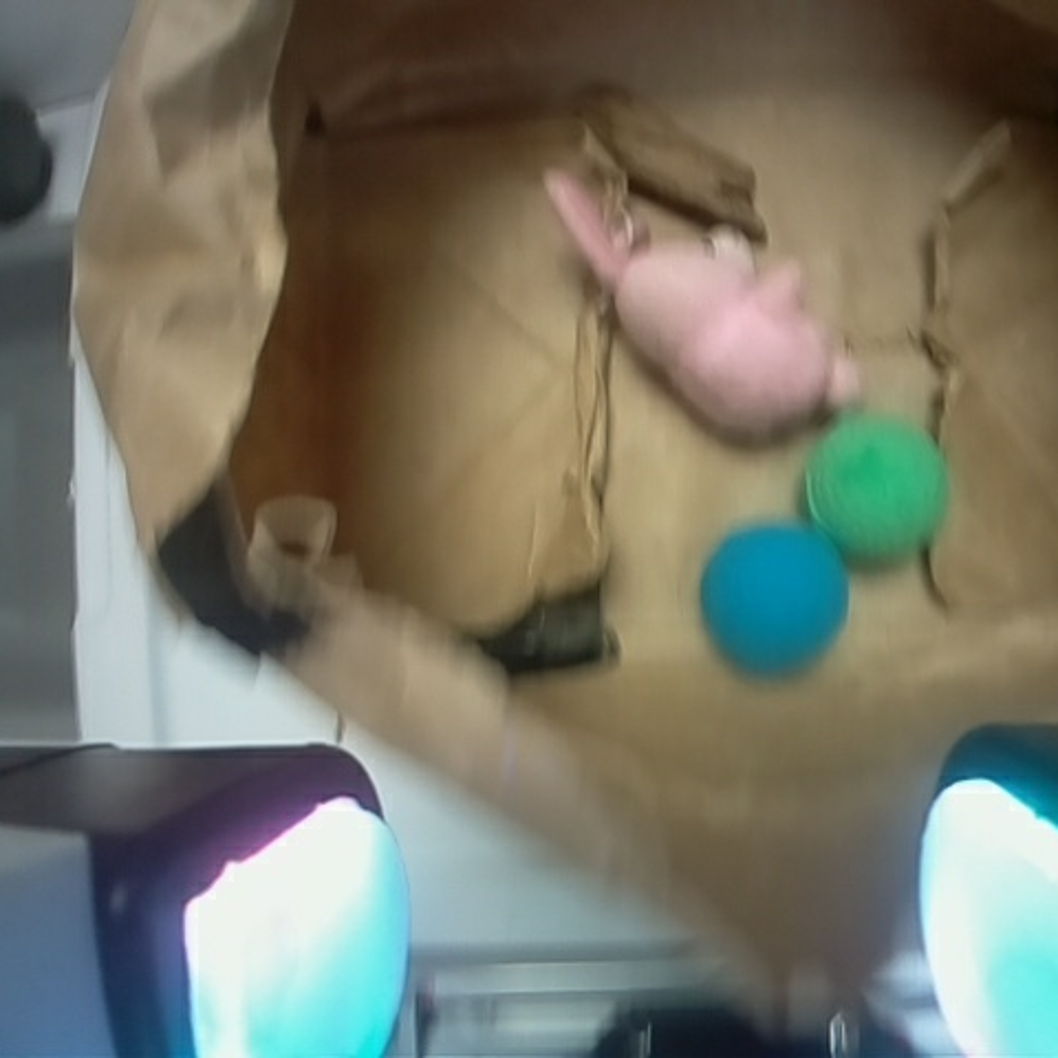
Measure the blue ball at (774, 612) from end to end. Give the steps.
True size: about 4.1 cm
Edges: (774, 523), (774, 675)
Apparent size = 675 - 523 = 152 px
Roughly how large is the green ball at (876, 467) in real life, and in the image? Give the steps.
True size: about 4.1 cm
Edges: (876, 415), (876, 563)
Apparent size = 563 - 415 = 148 px
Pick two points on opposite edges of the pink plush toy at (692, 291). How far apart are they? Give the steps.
True size: about 3.9 cm
Edges: (626, 330), (750, 258)
Apparent size = sqrt((750 - 626)^2 + (330 - 258)^2) = 143 px
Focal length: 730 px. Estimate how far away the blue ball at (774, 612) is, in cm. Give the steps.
Depth = focal length * true size / apparent size = 730 * 4.1 / 152 = 19.7 cm
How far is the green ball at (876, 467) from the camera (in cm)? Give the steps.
Depth = focal length * true size / apparent size = 730 * 4.1 / 148 = 20.2 cm
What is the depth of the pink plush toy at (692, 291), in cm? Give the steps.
Depth = focal length * true size / apparent size = 730 * 3.9 / 143 = 19.9 cm
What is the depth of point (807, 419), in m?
0.22
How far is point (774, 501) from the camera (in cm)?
22.4
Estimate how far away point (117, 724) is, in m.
0.22
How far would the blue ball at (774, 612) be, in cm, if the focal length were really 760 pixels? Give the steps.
Depth = focal length * true size / apparent size = 760 * 4.1 / 152 = 20.5 cm
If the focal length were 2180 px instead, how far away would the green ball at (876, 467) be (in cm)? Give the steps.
Depth = focal length * true size / apparent size = 2180 * 4.1 / 148 = 60.4 cm
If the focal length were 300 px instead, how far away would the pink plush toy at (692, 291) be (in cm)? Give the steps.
Depth = focal length * true size / apparent size = 300 * 3.9 / 143 = 8.2 cm
